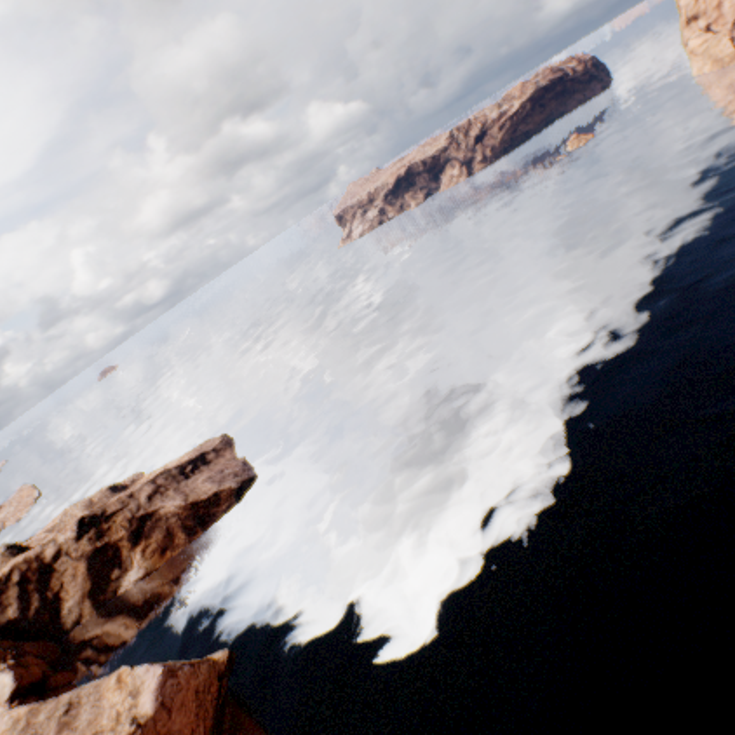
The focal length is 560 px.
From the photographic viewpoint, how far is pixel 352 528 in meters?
52.8

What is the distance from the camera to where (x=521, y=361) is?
61.3 m

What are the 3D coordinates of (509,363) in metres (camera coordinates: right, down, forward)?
(15.44, -0.56, 62.48)

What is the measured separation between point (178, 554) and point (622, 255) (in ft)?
214

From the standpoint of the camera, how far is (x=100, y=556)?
223ft

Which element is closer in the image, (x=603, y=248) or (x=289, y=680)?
(x=289, y=680)

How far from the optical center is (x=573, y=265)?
7449 cm

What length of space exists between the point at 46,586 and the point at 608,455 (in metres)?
65.5

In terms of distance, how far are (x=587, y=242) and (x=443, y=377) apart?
97.6 ft

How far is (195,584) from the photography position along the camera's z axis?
60.0 m

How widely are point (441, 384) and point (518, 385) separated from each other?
11532 millimetres

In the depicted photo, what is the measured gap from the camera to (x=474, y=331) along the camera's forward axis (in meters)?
74.5

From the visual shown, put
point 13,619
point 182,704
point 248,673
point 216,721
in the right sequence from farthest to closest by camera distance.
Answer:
point 13,619
point 248,673
point 216,721
point 182,704

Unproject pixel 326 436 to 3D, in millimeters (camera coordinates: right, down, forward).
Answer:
(-5483, 8874, 72859)

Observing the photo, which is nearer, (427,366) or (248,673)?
(248,673)

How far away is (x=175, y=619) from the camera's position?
56.6 m

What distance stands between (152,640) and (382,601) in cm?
2747

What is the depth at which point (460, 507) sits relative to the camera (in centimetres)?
4703

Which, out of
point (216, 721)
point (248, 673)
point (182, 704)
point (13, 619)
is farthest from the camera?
point (13, 619)

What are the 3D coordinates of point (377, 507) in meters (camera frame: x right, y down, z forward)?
(0.76, 13.13, 53.46)

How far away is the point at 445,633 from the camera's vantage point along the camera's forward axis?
37.7 meters

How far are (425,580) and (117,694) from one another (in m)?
22.9

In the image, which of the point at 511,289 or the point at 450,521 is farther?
the point at 511,289
